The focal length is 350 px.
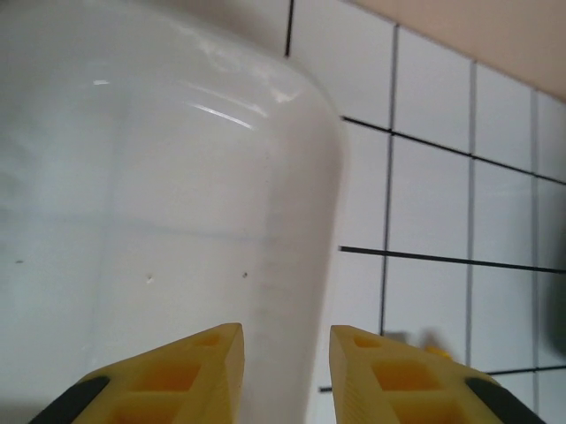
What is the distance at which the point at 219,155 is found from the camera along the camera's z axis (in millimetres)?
222

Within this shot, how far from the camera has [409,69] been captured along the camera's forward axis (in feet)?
0.994

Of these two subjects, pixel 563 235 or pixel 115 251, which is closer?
pixel 115 251

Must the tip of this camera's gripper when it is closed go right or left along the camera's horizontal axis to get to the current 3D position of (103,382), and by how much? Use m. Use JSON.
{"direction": "left", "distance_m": 0.034}

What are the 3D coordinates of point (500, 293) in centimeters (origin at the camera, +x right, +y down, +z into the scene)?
(21.2, 7.7, 33.4)

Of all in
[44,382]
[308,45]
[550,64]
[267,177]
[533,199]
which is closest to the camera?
[44,382]

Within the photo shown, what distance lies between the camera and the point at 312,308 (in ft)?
0.804

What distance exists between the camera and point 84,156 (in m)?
0.189

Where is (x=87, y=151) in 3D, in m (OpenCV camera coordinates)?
(-0.106, -0.034, 0.189)

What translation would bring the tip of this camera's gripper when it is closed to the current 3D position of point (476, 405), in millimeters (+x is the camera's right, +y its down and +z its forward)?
(30, -3, -38)

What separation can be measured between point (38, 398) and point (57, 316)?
0.040 meters

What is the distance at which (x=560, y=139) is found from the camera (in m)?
0.397

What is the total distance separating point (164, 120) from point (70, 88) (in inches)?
1.98

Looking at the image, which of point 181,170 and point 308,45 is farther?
point 308,45

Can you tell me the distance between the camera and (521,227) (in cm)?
35.5

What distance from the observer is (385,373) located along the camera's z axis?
0.227ft

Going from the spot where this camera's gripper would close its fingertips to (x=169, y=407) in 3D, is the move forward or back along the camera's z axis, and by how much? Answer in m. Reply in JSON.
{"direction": "back", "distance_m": 0.036}

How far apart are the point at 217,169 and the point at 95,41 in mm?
99

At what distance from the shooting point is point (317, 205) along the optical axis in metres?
0.253

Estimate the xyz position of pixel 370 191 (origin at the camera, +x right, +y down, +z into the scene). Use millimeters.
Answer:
(70, -18, 275)

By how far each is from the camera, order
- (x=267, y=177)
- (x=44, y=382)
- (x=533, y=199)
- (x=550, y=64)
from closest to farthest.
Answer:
(x=44, y=382) → (x=267, y=177) → (x=550, y=64) → (x=533, y=199)

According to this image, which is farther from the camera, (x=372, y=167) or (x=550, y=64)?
(x=550, y=64)

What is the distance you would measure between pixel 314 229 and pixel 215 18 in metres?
0.158

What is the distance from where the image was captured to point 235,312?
8.67 inches

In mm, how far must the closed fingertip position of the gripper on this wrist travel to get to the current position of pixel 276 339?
147

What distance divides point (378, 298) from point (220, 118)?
6.97 inches
